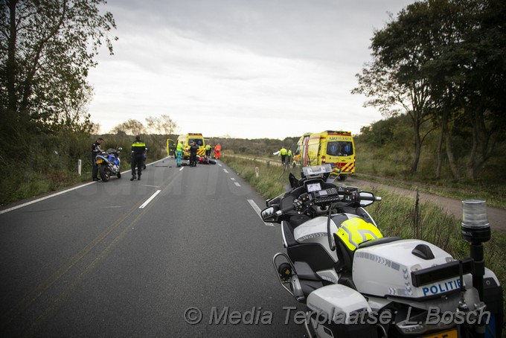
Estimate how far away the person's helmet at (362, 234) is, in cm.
251.6
